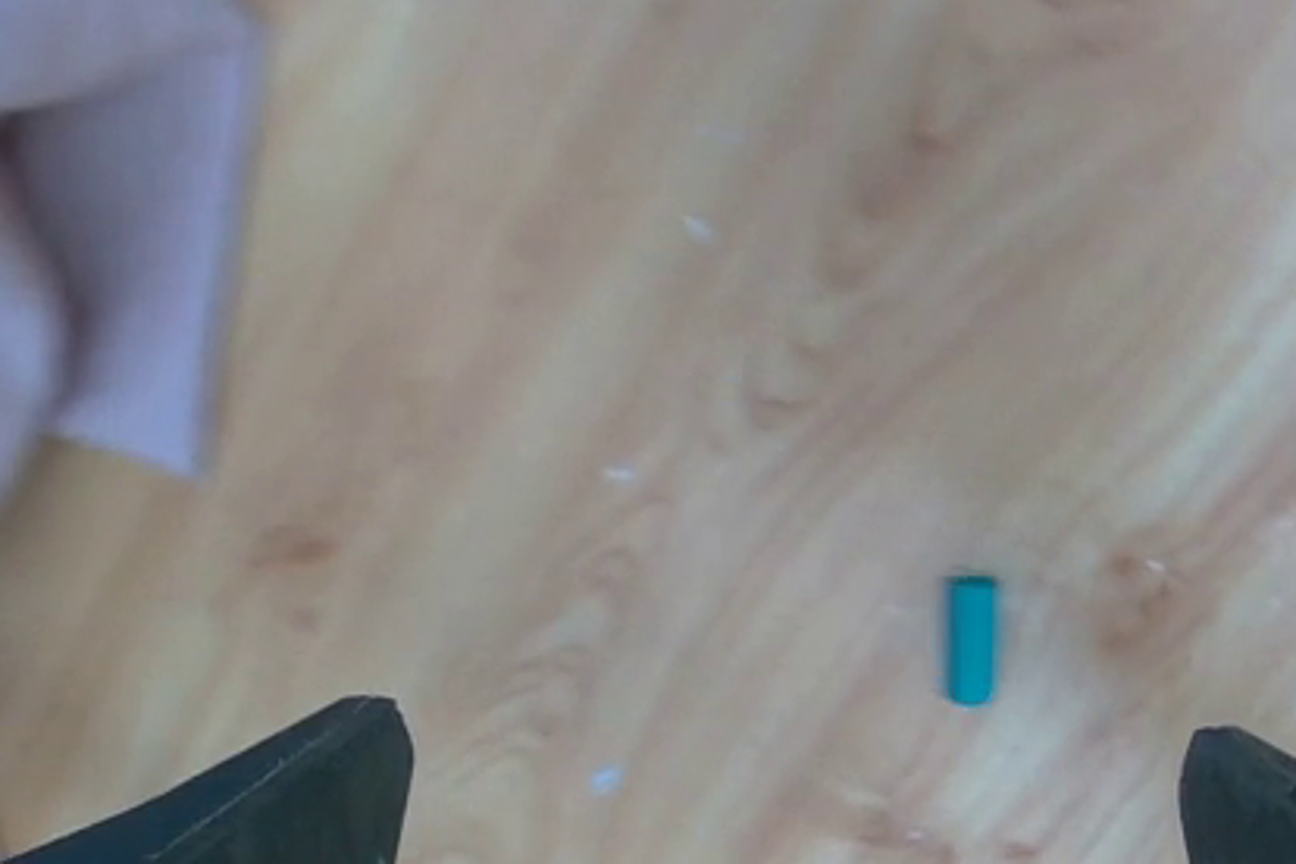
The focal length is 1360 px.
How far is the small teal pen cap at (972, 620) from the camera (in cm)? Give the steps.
Real span ≈ 3.2 cm
Endpoints: (972, 574), (972, 705)
Span in the image = 705 − 574 = 131 px
Depth = focal length × real span / span in the image = 1360 × 3.2 / 131 = 33.2 cm
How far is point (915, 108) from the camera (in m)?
0.309
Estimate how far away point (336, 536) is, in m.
0.367
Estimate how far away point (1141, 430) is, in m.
0.313
